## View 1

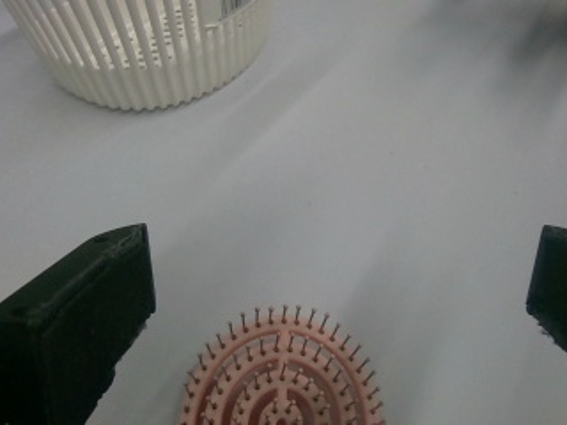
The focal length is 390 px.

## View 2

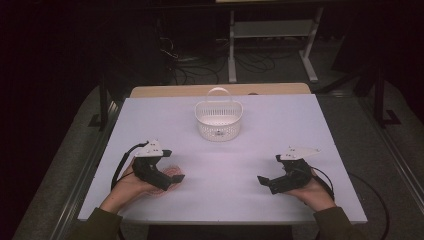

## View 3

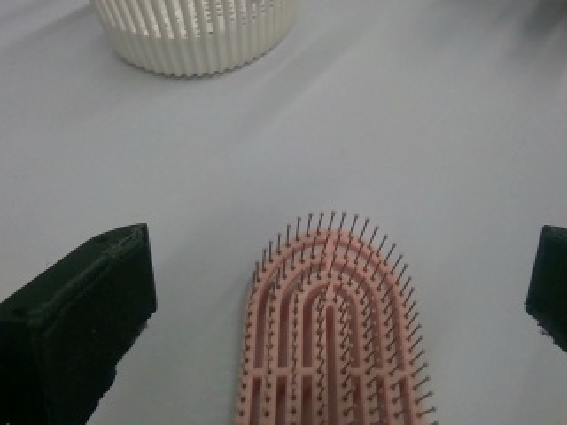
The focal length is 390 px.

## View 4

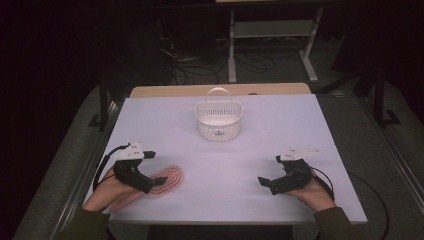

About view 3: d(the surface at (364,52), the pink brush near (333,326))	212 millimetres.
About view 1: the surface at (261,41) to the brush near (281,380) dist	220 millimetres.
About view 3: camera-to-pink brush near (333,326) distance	156 millimetres.
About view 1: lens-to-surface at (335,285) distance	177 millimetres.
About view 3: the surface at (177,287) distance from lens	184 millimetres.
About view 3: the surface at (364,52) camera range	283 millimetres.
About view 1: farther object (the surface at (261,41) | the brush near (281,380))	The surface at (261,41).
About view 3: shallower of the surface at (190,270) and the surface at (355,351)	The surface at (355,351).
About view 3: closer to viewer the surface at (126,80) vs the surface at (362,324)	The surface at (362,324).
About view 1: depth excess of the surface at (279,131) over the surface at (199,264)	48 millimetres.
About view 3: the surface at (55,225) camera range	203 millimetres.
